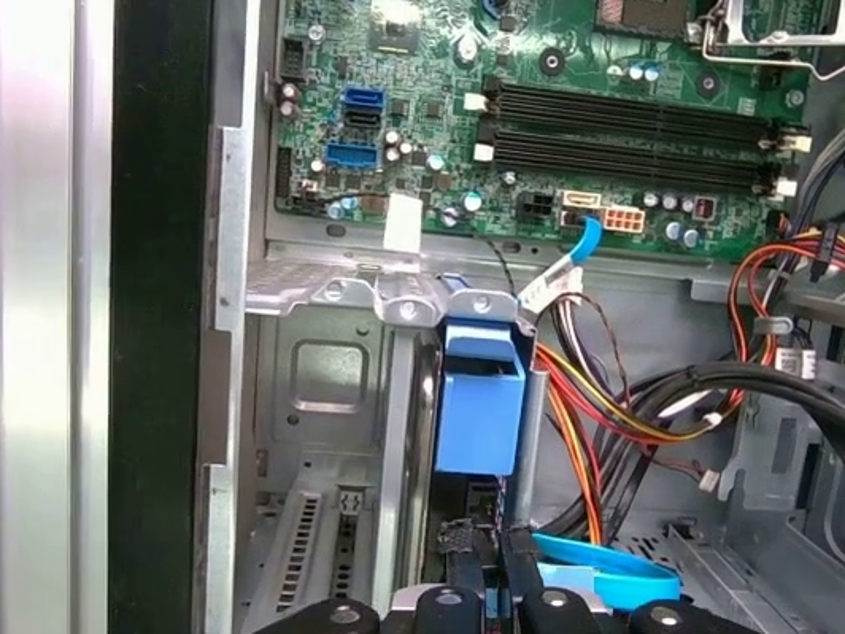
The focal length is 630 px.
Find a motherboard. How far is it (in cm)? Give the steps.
Location: (520, 81)
Opposite edges: (280, 57), (804, 104)
Size in the image = √((804 − 280)² + (104 − 57)²) = 526 px
Physical size ≈ 25.2 cm
Distance = focal length × physical size ÷ size in the image = 630 × 25.2 ÷ 526 = 30.2 cm
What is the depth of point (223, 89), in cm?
13.6
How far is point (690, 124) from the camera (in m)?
0.301
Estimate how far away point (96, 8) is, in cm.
12.6
